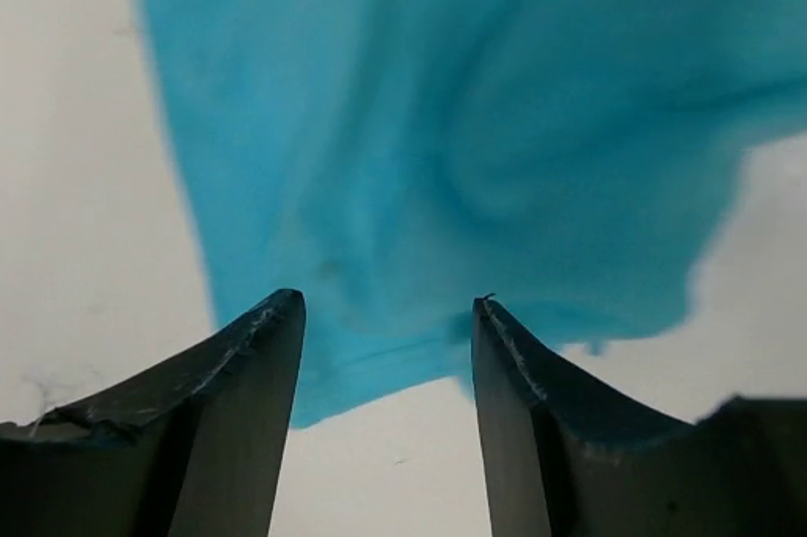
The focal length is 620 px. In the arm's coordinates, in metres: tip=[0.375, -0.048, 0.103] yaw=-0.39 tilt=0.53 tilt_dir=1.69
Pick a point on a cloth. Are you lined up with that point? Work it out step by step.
Cloth: pixel (456, 80)
Where the gripper would land: (460, 192)
Offset right in the picture ≈ -0.003 m
Offset up in the picture ≈ 0.041 m
Picture right, in the arm's axes = (cos(yaw), sin(yaw)) = (cos(-0.39), sin(-0.39)) = (0.925, -0.380)
Picture up, in the arm's axes = (-sin(yaw), cos(yaw)) = (0.380, 0.925)
Move = offset right × picture right + offset up × picture up = -0.003 × (0.925, -0.380) + 0.041 × (0.380, 0.925) = (0.013, 0.039) m
Goal = tip + move = (0.375, -0.048) + (0.013, 0.039) = (0.388, -0.009) m
Distance to move = √(0.013² + 0.039²) = 0.041 m
Lined up (within 0.02 m)? 0.041 ≥ 0.02, so no
